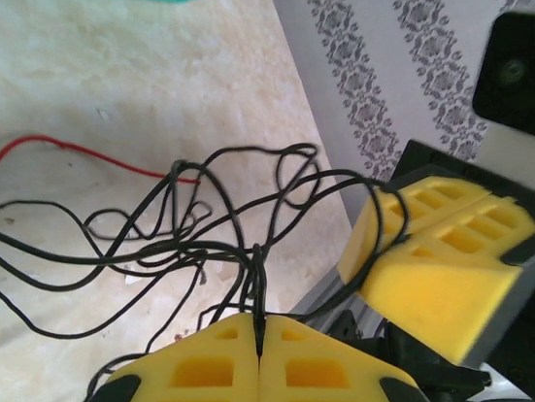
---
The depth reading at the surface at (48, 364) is nineteen centimetres.
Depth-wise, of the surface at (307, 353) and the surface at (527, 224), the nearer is the surface at (307, 353).
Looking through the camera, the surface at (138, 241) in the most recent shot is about twenty-six centimetres away.
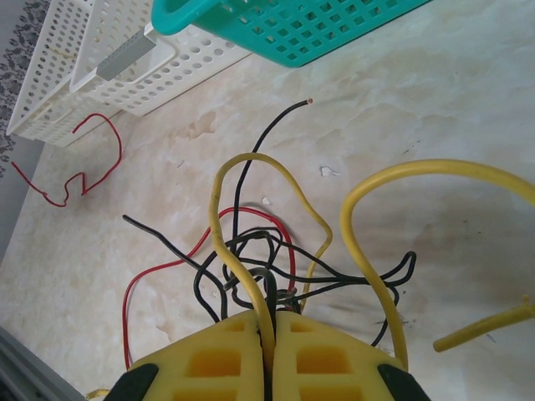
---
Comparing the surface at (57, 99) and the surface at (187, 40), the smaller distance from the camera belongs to the surface at (187, 40).
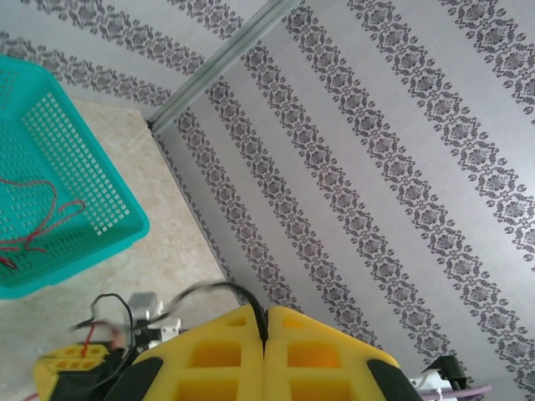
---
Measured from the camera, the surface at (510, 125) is sixty-one centimetres away.
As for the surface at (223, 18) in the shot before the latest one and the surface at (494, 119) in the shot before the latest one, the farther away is the surface at (223, 18) in the shot before the latest one.
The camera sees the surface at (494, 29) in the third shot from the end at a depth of fourteen centimetres.
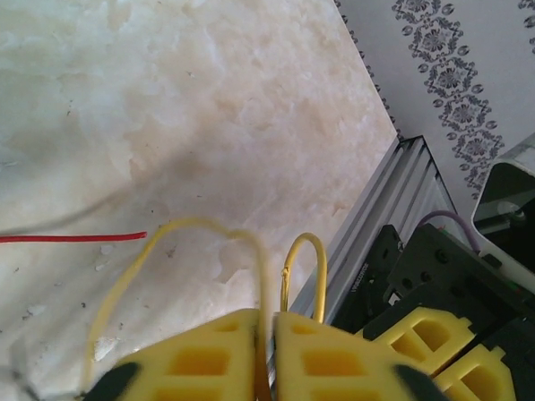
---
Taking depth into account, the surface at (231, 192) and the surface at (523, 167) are twenty-one centimetres apart.
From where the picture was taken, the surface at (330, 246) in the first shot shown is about fifty-five centimetres away.
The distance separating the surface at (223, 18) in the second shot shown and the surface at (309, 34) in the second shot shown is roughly six centimetres.
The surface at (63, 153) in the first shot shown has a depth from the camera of twenty-three centimetres.
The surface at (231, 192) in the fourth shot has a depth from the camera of twenty-nine centimetres.
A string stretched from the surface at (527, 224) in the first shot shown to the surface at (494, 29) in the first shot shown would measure seven centimetres.
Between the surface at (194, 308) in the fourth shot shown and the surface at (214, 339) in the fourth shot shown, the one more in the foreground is the surface at (214, 339) in the fourth shot shown.
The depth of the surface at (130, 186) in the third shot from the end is thirty-eight centimetres.
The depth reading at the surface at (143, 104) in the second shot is thirty-eight centimetres.
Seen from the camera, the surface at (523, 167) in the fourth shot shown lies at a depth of ten centimetres.
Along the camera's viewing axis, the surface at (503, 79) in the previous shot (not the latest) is sixty-one centimetres out.
